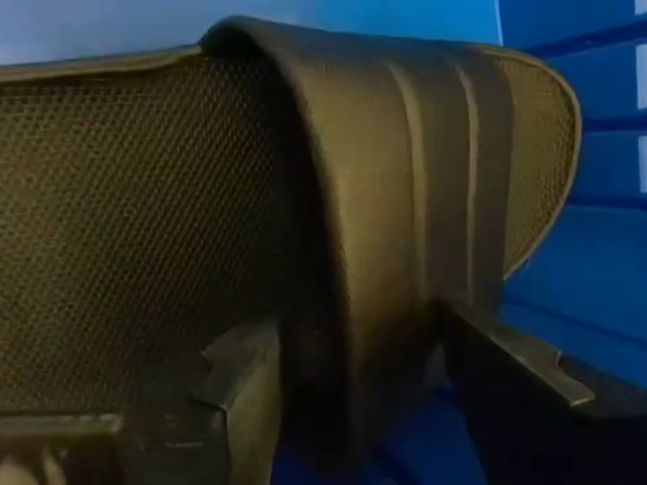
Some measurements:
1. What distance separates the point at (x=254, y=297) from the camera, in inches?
4.5 in
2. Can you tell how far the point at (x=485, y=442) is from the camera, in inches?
3.3 in
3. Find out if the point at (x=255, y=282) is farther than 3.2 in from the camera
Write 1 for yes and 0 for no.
1
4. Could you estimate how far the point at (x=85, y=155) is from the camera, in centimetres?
9.9 cm
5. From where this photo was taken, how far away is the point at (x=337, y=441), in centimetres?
10.9 cm
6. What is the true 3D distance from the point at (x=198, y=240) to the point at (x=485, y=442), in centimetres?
7.8 cm
